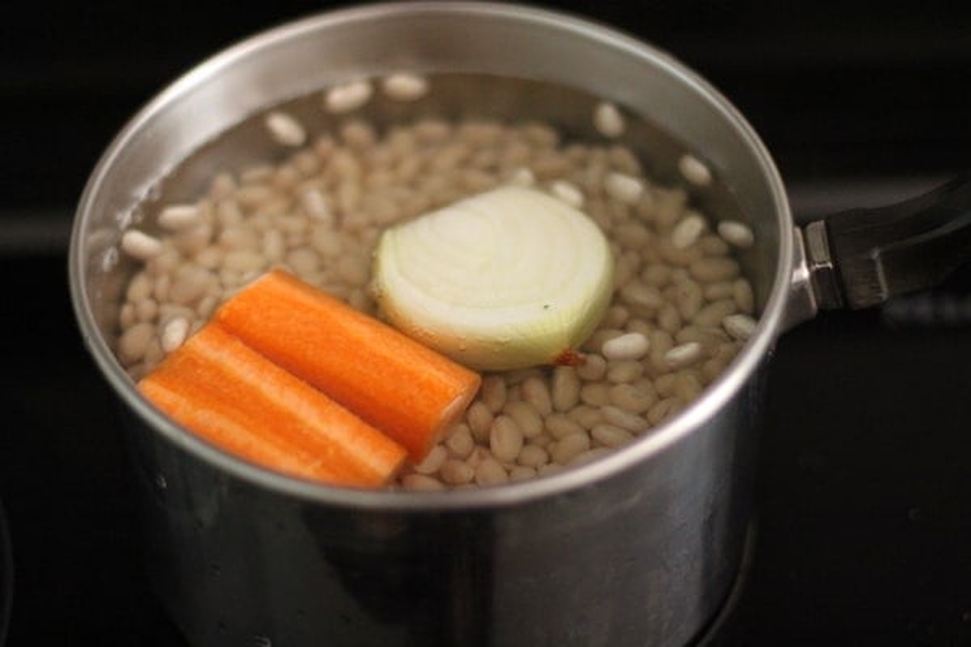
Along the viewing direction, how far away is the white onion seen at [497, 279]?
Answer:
Approx. 61.0 centimeters.
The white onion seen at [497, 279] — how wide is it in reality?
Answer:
Approx. 6.5 centimeters.
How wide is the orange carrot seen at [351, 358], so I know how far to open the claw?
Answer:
Approx. 2.3 centimeters.
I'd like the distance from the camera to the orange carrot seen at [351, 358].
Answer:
Approx. 58.6 centimeters.
